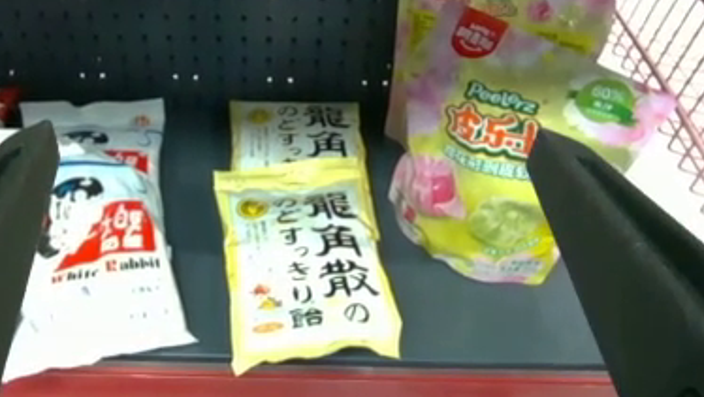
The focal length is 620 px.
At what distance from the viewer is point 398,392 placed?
46.4cm

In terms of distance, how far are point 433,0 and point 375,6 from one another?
0.07m

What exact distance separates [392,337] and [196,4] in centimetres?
32.4

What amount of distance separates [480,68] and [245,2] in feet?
0.71

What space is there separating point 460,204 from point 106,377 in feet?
0.94

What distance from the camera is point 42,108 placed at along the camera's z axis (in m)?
0.52

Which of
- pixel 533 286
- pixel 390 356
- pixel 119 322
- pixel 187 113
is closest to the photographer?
pixel 119 322

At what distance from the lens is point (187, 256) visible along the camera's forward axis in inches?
18.94

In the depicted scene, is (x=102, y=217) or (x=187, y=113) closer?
(x=102, y=217)

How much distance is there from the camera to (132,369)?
42.3cm

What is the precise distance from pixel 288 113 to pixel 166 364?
0.851ft

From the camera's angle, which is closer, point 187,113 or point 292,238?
point 292,238

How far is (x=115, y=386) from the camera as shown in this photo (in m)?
0.43

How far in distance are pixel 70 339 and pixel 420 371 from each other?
0.24m

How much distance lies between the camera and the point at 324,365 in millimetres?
443

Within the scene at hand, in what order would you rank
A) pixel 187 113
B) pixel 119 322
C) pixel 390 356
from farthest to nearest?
pixel 187 113, pixel 390 356, pixel 119 322

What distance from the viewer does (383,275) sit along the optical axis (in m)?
0.48

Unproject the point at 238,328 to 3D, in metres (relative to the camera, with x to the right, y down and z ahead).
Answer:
(-0.082, 0.093, 0.438)

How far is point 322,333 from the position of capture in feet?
1.44

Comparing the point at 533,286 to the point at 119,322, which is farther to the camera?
the point at 533,286

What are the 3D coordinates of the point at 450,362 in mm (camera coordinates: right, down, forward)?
(67, 117, 466)

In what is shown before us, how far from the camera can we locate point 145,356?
1.383 ft

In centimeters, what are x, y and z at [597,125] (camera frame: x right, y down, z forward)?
(14.9, -4.6, 41.5)
